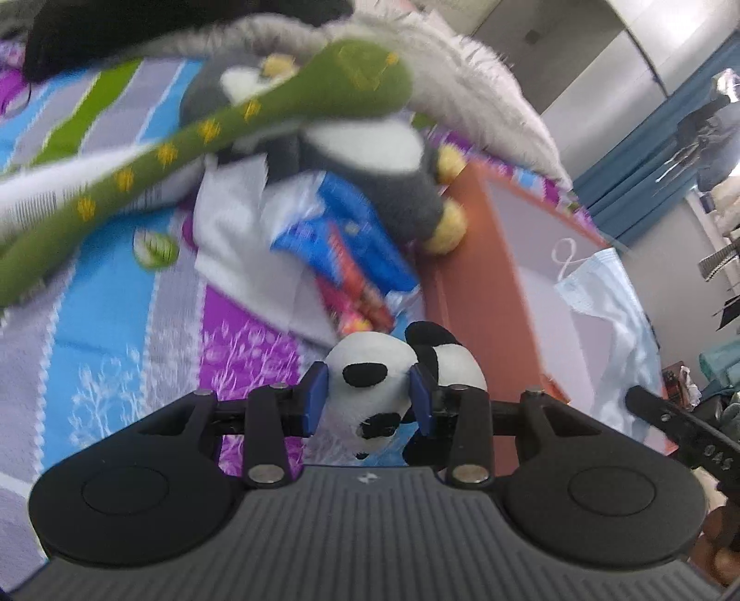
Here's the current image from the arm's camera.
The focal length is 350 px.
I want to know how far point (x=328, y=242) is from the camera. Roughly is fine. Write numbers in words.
twenty-four centimetres
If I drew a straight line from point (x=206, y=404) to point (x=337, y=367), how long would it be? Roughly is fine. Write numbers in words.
seven centimetres
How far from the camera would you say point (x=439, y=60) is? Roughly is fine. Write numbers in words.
seventy-two centimetres
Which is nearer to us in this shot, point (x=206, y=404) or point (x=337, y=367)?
point (x=206, y=404)
